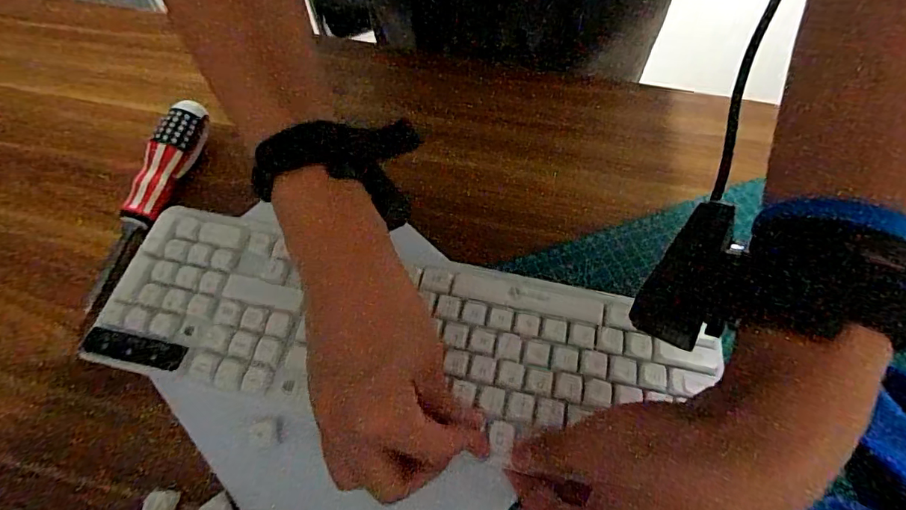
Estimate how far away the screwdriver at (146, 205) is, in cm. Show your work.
Edges: (209, 120), (85, 308)
Physical span across the line of sight ≈ 18.0 cm
Span in pixels = sqrt((209 - 85)^2 + (308 - 120)^2) = 225 px
Focal length ≈ 450 px
Depth = focal length * physical span / span in pixels = 450 * 18.0 / 225 = 36.0 cm
